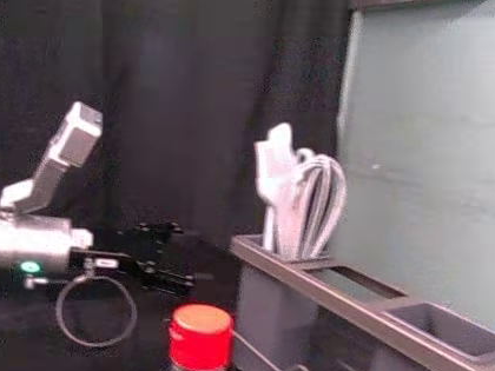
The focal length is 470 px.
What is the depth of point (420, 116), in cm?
83.5
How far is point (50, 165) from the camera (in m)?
0.400
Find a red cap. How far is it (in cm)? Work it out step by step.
Location: (200, 326)
Endpoints: (201, 305), (201, 370)
Apparent span = 370 - 305 = 65 px
Physical span ≈ 3.3 cm
Depth = focal length × physical span / apparent span = 470 × 3.3 / 65 = 23.9 cm
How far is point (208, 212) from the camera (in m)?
1.010
